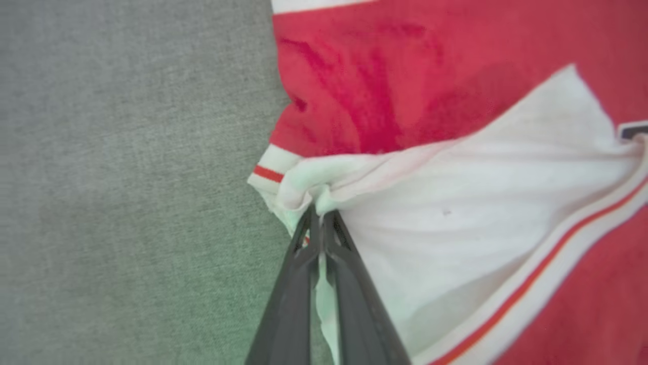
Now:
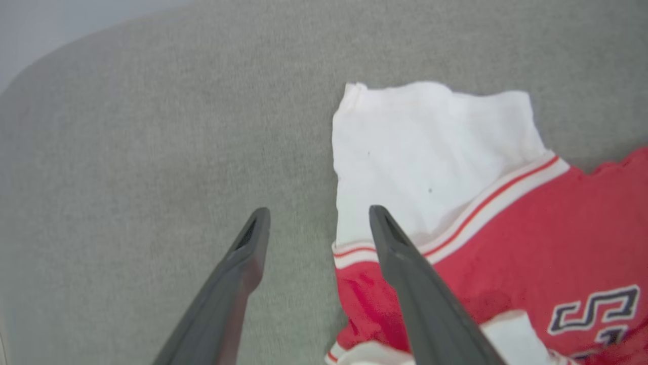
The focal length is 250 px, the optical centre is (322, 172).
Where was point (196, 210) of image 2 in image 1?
[115, 151]
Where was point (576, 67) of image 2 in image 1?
out of view
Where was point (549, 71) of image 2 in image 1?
out of view
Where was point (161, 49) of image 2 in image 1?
out of view
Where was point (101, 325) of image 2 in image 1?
out of view
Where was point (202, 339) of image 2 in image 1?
on the gripper
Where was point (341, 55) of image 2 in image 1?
out of view
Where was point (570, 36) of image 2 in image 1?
out of view
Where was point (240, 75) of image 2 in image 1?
out of view
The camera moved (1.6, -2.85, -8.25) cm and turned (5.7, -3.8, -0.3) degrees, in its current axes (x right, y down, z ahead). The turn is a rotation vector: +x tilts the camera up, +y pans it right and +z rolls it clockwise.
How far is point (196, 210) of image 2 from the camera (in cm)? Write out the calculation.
Match in image 1: (115, 151)
Lens distortion: small
Without the rotation = (115, 151) rotated by (-5.7, 3.8, 0.3) degrees = (142, 175)
Parallax in x = 142 - 196 = -54 px
Pixels from centre = 142 - 322 = -180 px
Depth = (focal length · move right - pixels from centre · move ahead) / parallax = (250 · 1.6 - (-180) · (-8.25)) / (-54) = (400 - 1485) / (-54) = -1085 / (-54) = 20.1 cm
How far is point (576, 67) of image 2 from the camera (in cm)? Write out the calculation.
Match in image 1: out of view, so can't triangulate
Depth ≈ 18.6 cm
